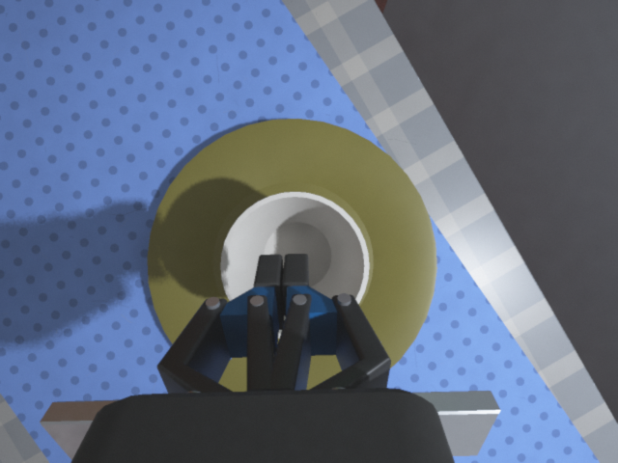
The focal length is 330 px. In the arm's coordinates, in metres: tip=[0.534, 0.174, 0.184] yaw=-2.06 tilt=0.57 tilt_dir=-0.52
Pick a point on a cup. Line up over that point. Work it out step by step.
Cup: pixel (297, 234)
Going straight down, the gripper lands at: (294, 254)
Offset right in the picture ≈ 0.003 m
Offset up in the picture ≈ 0.016 m
Picture right, in the arm's axes = (cos(yaw), sin(yaw)) = (cos(-2.06), sin(-2.06)) = (-0.470, -0.883)
Picture up, in the arm's axes = (-sin(yaw), cos(yaw)) = (0.883, -0.470)
Move = offset right × picture right + offset up × picture up = 0.003 × (-0.470, -0.883) + 0.016 × (0.883, -0.470) = (0.013, -0.010) m
Target = tip + move = (0.534, 0.174) + (0.013, -0.010) = (0.547, 0.164) m
Length of the move = √(0.013² + (-0.010)²) = 0.016 m
Lined up to begin with (within 0.02 m)? 0.016 < 0.02, so yes
